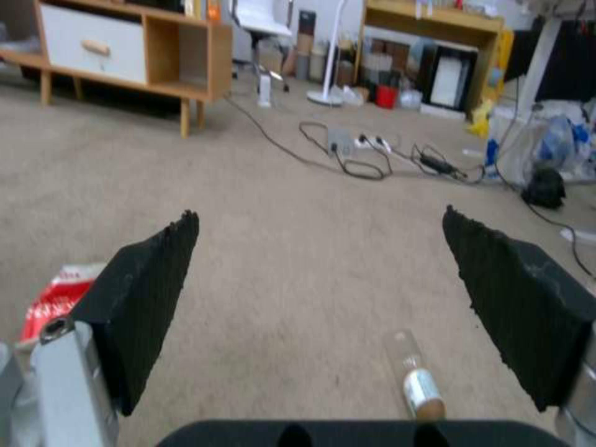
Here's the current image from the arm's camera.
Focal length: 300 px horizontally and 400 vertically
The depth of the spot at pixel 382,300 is 724 millimetres.
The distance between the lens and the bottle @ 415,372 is 512 millimetres.
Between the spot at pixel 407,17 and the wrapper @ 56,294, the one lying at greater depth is the spot at pixel 407,17.
